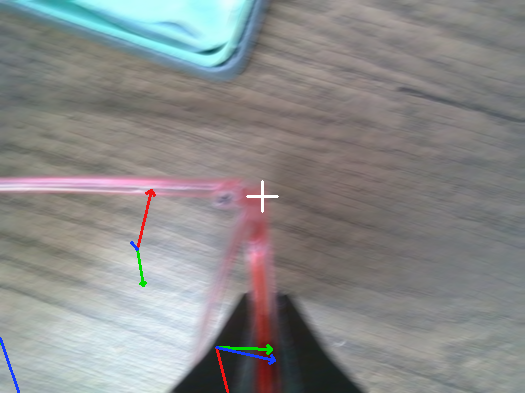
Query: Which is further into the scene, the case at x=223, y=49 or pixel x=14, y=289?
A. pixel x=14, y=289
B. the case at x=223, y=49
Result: A.
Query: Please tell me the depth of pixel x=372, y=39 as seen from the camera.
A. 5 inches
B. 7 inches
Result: A.
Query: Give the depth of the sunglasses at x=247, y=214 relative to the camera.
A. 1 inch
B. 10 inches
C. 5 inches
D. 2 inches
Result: C.
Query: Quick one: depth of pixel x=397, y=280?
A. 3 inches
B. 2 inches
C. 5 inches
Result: C.
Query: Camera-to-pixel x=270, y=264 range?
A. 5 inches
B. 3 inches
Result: A.
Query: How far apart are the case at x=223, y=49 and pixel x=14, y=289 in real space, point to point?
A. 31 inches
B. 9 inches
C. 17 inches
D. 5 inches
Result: D.
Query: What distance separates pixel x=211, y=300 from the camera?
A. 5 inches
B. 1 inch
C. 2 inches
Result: A.
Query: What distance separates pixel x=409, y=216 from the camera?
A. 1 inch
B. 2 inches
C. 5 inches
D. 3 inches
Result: C.
